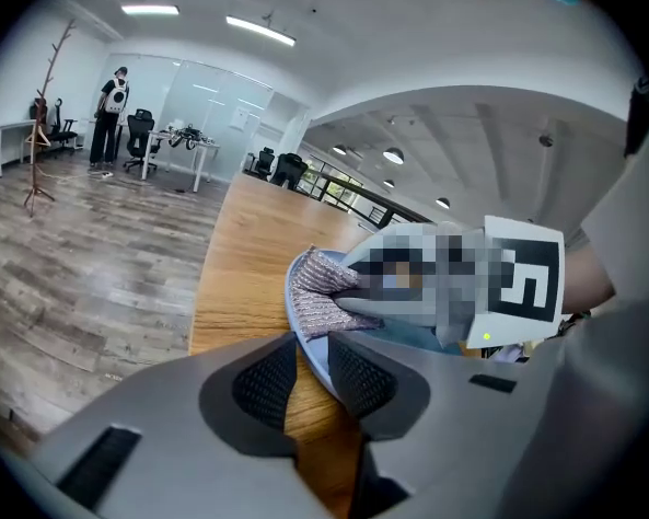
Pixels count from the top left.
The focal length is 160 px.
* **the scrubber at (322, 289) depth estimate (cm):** 16
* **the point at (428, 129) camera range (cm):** 321
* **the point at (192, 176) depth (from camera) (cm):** 255
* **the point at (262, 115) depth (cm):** 271
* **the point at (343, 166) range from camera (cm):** 594
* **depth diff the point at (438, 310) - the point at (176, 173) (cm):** -221
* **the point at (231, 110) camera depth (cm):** 237
